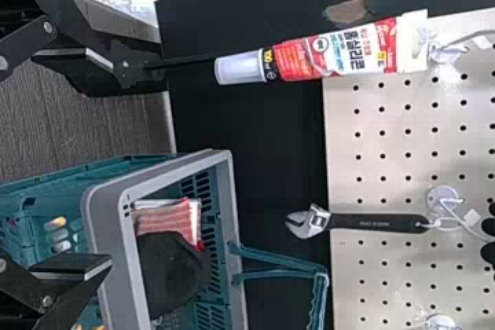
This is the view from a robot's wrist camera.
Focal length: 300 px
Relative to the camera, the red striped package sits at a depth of 0.355 meters.
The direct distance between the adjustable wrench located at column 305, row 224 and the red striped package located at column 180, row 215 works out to 0.147 meters.
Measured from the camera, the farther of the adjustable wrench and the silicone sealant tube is the adjustable wrench.
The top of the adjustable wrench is 0.355 meters above the table.
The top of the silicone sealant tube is 0.356 meters above the table.
